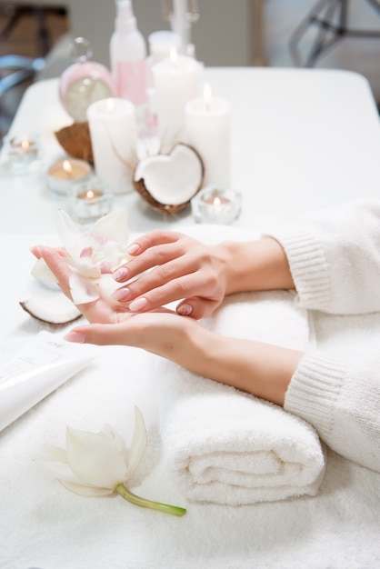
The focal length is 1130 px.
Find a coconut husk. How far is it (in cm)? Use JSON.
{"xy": [160, 204], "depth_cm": 169.0}
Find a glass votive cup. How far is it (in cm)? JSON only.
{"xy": [216, 205], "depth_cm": 166.8}
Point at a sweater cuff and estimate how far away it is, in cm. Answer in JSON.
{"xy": [316, 391], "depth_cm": 128.9}
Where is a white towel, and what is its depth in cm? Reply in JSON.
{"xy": [237, 420], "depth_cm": 125.3}
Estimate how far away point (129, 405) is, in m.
1.34
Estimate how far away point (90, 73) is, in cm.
186.1
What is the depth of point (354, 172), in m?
1.78
